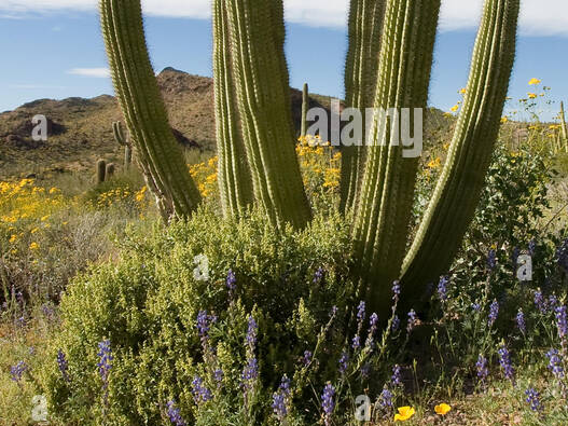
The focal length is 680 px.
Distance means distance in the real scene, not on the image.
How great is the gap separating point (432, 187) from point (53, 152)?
2802 centimetres

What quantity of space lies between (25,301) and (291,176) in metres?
3.29

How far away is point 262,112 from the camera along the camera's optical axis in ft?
13.4

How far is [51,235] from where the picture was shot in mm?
7400

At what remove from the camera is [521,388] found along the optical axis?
113 inches

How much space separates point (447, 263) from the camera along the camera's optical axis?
4.07m

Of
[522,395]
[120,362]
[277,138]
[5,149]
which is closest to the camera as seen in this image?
[522,395]

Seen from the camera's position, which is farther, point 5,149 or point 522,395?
point 5,149

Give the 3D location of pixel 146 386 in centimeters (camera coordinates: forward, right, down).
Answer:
(328, -62, 80)

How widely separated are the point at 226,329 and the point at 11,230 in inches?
179

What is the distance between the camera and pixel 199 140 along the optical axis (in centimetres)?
3019

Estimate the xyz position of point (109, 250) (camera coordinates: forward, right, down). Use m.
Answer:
(6.90, -1.67, 0.35)

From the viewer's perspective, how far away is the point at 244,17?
4.06 meters

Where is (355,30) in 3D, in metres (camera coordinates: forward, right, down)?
(4.65, 0.51, -1.28)

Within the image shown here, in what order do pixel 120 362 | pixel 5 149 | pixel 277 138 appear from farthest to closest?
pixel 5 149
pixel 277 138
pixel 120 362

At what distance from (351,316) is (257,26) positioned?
5.95 ft

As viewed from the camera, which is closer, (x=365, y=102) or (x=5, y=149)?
(x=365, y=102)

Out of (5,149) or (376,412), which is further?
(5,149)

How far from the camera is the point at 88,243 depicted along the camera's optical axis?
7058 millimetres

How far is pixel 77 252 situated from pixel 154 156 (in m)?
2.39

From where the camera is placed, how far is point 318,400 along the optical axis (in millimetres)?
3262

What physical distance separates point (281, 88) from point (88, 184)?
1302cm

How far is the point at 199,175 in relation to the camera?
1057 cm
